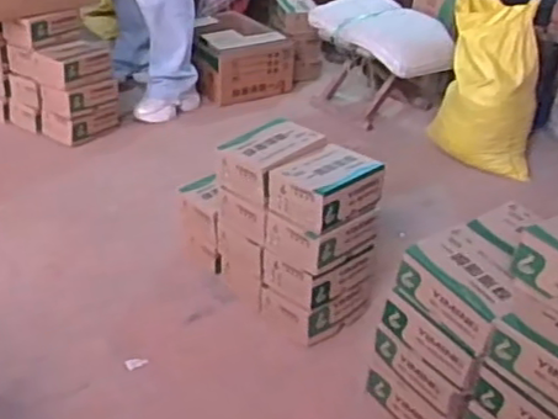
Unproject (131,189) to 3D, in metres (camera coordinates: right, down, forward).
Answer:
(-0.369, -0.051, 1.793)

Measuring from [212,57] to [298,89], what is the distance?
0.327m

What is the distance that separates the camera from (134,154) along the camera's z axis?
1.925 m

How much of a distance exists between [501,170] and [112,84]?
3.831 feet

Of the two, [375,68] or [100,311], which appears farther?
[375,68]

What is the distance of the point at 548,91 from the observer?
230.2 centimetres

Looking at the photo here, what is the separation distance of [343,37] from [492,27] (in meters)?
0.474

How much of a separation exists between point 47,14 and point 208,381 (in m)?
1.178

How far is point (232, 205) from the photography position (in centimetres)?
143.5

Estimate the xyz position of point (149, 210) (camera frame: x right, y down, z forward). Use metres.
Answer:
(-0.309, 0.001, 1.719)

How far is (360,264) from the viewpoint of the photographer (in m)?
1.484

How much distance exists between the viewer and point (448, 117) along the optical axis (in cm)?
215.9

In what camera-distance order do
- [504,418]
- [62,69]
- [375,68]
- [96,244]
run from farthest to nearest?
1. [375,68]
2. [62,69]
3. [96,244]
4. [504,418]

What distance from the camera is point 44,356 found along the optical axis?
4.480ft

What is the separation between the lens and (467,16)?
1.992 metres

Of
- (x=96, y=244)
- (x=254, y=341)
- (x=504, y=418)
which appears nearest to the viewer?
(x=504, y=418)

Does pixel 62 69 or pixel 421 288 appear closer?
pixel 421 288

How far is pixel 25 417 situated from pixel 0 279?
435 millimetres

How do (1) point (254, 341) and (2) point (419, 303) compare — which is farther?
(1) point (254, 341)

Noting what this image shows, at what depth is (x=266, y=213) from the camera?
1387 mm

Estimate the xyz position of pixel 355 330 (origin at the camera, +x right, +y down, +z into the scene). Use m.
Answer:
(0.163, 0.260, 1.571)

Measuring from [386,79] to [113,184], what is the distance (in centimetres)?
103.6

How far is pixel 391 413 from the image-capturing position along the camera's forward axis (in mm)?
1311
